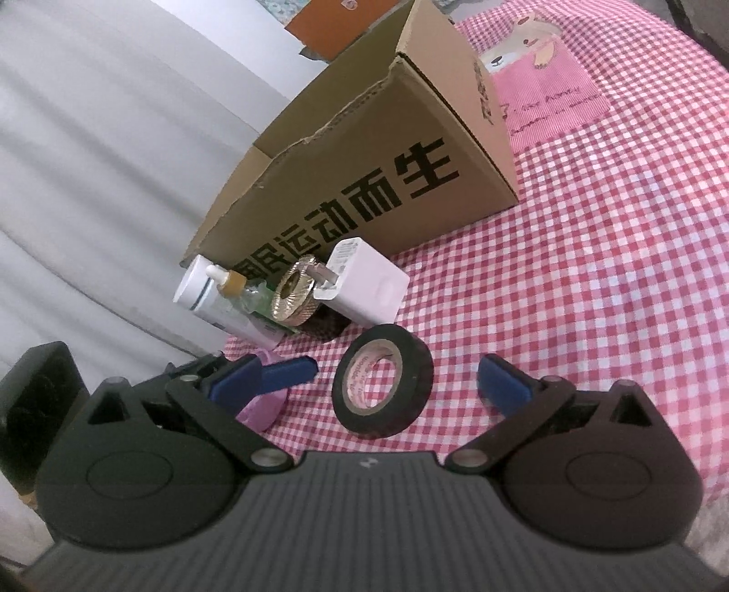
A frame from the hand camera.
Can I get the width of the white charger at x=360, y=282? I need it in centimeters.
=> 5.7 cm
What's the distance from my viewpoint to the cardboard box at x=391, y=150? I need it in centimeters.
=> 17.3 cm
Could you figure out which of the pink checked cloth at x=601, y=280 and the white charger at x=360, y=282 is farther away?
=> the white charger
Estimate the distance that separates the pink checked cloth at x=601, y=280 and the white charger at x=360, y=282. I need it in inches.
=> 5.3 in
